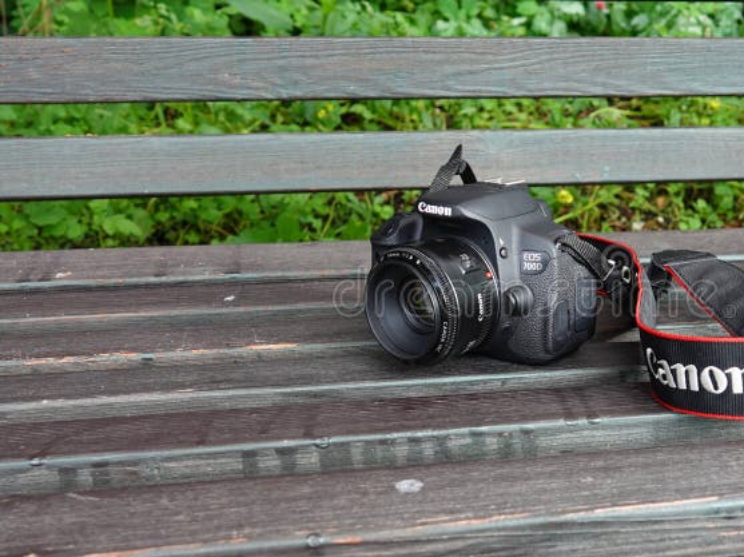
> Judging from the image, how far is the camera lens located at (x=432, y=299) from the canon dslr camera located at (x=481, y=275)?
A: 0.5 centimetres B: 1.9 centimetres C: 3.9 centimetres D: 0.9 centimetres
C
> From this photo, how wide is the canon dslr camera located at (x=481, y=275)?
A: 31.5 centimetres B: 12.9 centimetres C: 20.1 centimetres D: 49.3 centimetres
B
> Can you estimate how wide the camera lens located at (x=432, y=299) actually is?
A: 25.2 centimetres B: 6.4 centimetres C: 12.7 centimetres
B
